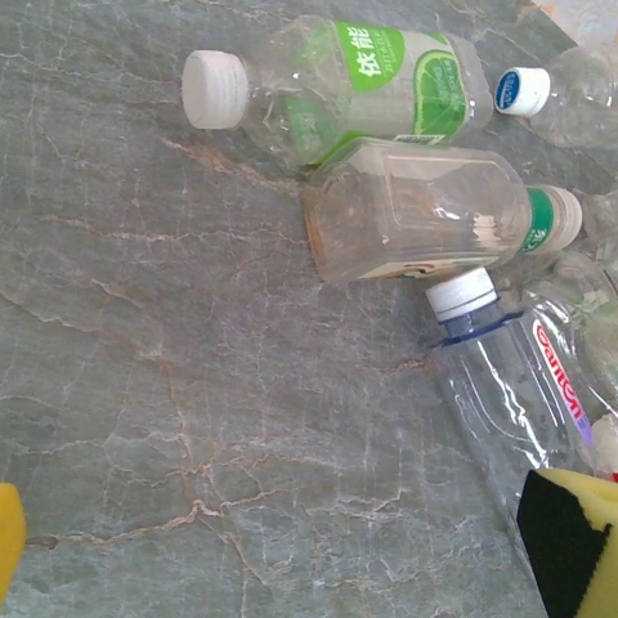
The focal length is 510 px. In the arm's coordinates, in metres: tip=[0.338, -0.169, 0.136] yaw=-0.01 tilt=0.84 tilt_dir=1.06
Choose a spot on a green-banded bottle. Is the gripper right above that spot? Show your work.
Green-banded bottle: at (424, 213)
Where the gripper would land: (125, 472)
Gap right in the picture ≈ 0.110 m
Gap up in the picture ≈ 0.107 m
Picture right, in the arm's axes = (cos(yaw), sin(yaw)) = (cos(-0.01), sin(-0.01)) = (1.000, -0.010)
Picture up, in the arm's axes = (-sin(yaw), cos(yaw)) = (0.010, 1.000)
Move = gap right × picture right + gap up × picture up = 0.110 × (1.000, -0.010) + 0.107 × (0.010, 1.000) = (0.111, 0.106) m
Target = tip + move = (0.338, -0.169) + (0.111, 0.106) = (0.449, -0.063) m
Distance to move = √(0.111² + 0.106²) = 0.153 m
Lined up (within 0.02 m)? 0.153 ≥ 0.02, so no
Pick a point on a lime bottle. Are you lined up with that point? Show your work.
Lime bottle: at (372, 85)
Where the gripper would land: (125, 472)
Gap right in the picture ≈ 0.088 m
Gap up in the picture ≈ 0.167 m
Picture right, in the arm's axes = (cos(yaw), sin(yaw)) = (cos(-0.01), sin(-0.01)) = (1.000, -0.010)
Picture up, in the arm's axes = (-sin(yaw), cos(yaw)) = (0.010, 1.000)
Move = gap right × picture right + gap up × picture up = 0.088 × (1.000, -0.010) + 0.167 × (0.010, 1.000) = (0.090, 0.166) m
Target = tip + move = (0.338, -0.169) + (0.090, 0.166) = (0.428, -0.003) m
Distance to move = √(0.090² + 0.166²) = 0.189 m
Lined up (within 0.02 m)? 0.189 ≥ 0.02, so no
